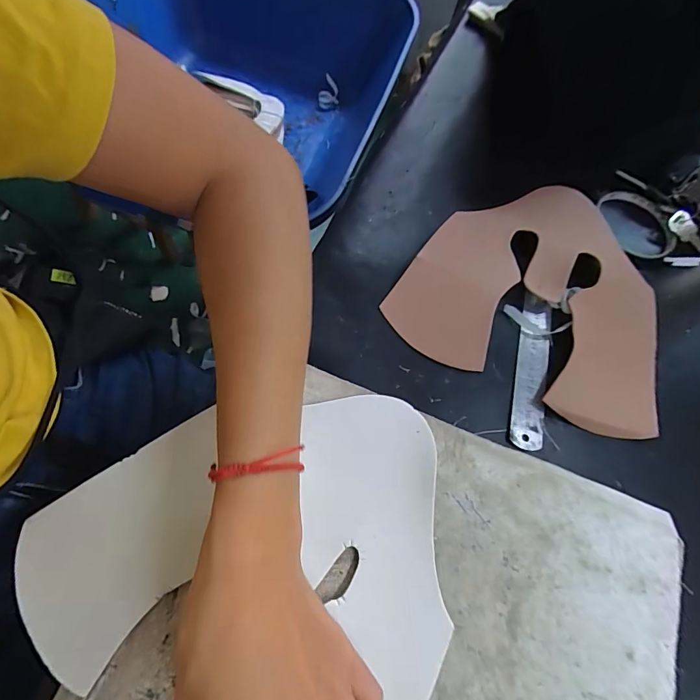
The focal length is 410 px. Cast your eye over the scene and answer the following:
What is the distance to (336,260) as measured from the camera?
0.35m

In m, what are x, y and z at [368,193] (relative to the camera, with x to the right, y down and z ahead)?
(0.016, -0.145, 0.379)

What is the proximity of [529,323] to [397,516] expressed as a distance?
20.4cm

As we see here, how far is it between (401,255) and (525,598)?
261mm

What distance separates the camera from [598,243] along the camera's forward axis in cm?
36.6

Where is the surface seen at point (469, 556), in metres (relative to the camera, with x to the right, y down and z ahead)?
(0.073, 0.126, 0.252)

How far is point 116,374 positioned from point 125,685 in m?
0.24

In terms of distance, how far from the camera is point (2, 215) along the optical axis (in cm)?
109.0

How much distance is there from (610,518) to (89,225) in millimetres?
1290

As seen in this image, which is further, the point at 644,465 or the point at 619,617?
the point at 644,465

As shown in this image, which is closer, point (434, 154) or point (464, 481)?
point (464, 481)

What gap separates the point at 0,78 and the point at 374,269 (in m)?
0.26

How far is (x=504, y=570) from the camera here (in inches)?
9.92

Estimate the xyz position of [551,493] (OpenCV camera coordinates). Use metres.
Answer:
(0.132, 0.094, 0.271)

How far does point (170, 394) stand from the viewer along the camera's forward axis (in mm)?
404

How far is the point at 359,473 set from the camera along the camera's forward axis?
251 millimetres

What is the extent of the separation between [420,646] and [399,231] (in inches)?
11.89

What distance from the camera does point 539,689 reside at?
231mm

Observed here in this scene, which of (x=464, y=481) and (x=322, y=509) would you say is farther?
(x=464, y=481)

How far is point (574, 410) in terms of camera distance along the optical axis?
31.7 centimetres

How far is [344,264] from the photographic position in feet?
1.16

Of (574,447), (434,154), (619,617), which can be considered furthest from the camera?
(434,154)

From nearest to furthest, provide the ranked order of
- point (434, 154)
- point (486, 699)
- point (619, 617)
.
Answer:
point (486, 699) → point (619, 617) → point (434, 154)
